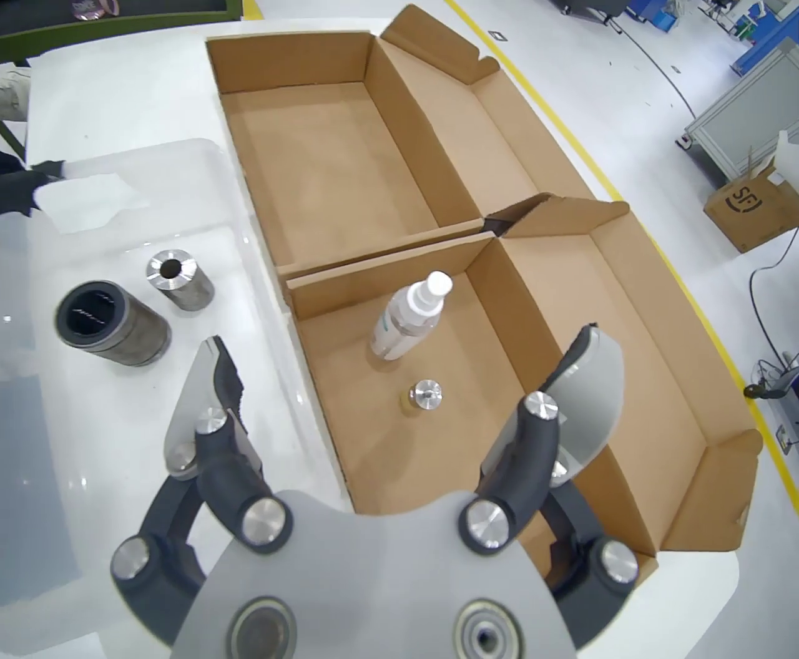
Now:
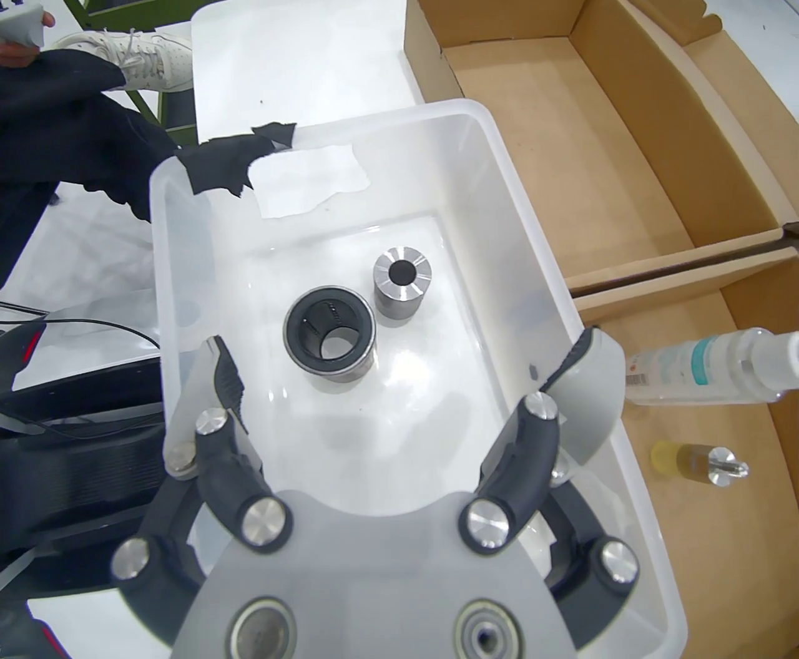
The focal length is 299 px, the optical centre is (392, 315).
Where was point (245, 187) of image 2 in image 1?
[32, 209]
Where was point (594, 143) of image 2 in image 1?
[372, 167]
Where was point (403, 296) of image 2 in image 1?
[171, 286]
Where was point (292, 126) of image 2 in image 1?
[61, 162]
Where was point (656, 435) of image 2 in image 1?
[406, 382]
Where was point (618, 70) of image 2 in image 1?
[391, 109]
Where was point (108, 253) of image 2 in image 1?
out of view
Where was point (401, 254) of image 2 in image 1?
[171, 255]
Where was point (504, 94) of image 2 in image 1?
[301, 128]
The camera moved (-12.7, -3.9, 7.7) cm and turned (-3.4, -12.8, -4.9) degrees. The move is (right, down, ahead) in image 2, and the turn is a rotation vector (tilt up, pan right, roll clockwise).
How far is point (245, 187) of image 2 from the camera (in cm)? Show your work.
Same point in image 1: (32, 209)
Lens distortion: too large to triangulate
Depth ≈ 18.2 cm
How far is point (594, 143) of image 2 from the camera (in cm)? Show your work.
Same point in image 1: (372, 167)
Lens distortion: too large to triangulate
Depth ≈ 28.2 cm
